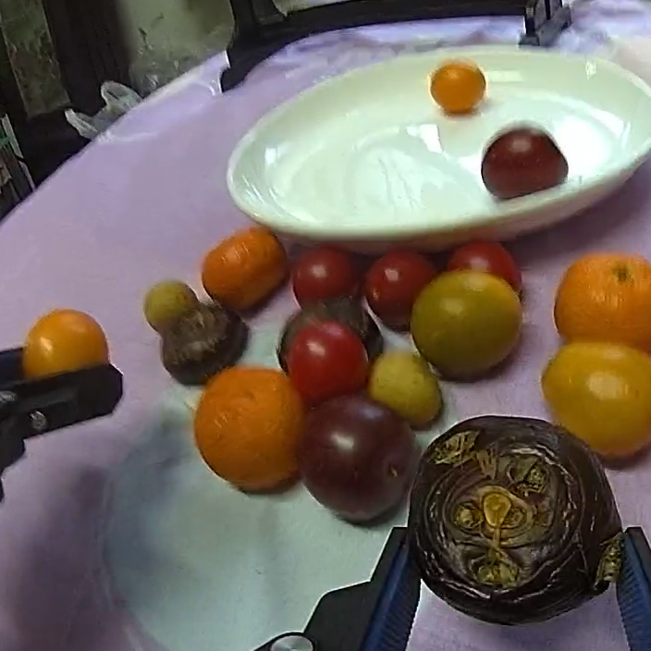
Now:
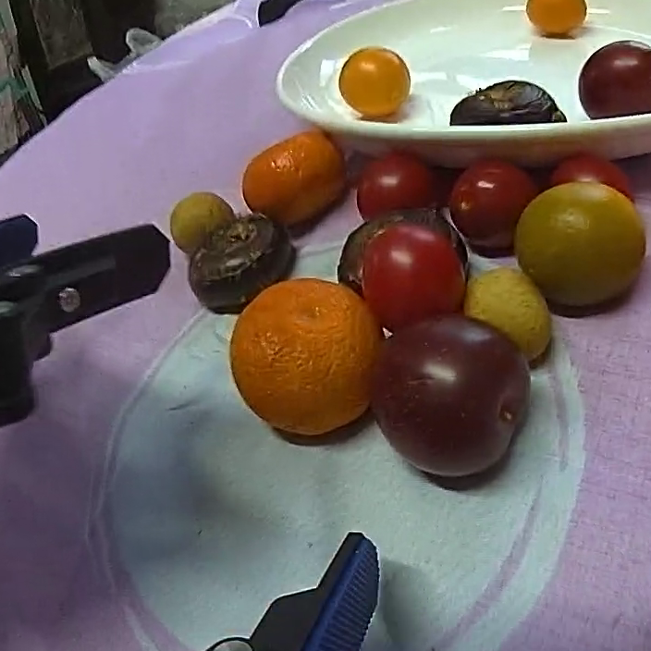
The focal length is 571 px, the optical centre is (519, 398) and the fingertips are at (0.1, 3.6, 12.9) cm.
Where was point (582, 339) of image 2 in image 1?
[466, 402]
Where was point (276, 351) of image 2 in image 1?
[224, 427]
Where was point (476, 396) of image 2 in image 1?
[367, 460]
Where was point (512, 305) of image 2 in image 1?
[404, 383]
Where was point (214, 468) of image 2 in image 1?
[187, 515]
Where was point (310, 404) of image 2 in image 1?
[252, 466]
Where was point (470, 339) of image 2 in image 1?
[366, 415]
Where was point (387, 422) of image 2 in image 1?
[308, 479]
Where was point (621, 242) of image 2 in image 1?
[492, 324]
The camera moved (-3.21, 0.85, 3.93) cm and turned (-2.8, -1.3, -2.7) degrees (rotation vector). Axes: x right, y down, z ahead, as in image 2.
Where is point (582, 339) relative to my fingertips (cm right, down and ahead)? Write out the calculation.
In image 1: (466, 402)
Lens distortion: small
With the camera's turn undone = (466, 402) rotated by (2.8, 1.3, 2.7) degrees = (480, 372)
Disparity in x = 480 − 582 = -102 px
Pixels from centre = 480 − 519 = -39 px
Depth = (focal length × move right − pixels from centre × move ahead) ÷ disparity = (571 × (-3.21) − (-39) × 3.93) ÷ (-102) = (-1832.91 − (-153.27)) ÷ (-102) = -1679.64 ÷ (-102) = 16.5 cm
Right of the camera = (x − centre x) × depth ÷ focal length = (582 − 519) × 16.5 ÷ 571 = 1.8 cm
Down from the camera = (y − centre y) × depth ÷ focal length = (339 − 398) × 16.5 ÷ 571 = -1.7 cm
Offset = (right, down, depth) − fingertips = (1.8, -1.7, 16.5) − (0.1, 3.6, 12.9) = (1.7, -5.3, 3.6) cm
Between the fingers? no
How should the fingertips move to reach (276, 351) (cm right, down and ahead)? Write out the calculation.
In image 1: (224, 427)
Lens distortion: too large to triangulate
Estimated depth ≈ 13.7 cm
Right of the camera ≈ -6.3 cm
Down from the camera ≈ -1.2 cm
Offset = (right, down, depth) − fingertips = (-6.3, -1.2, 13.7) − (0.1, 3.6, 12.9) = (-6.4, -4.8, 0.8) cm
Between the fingers? no
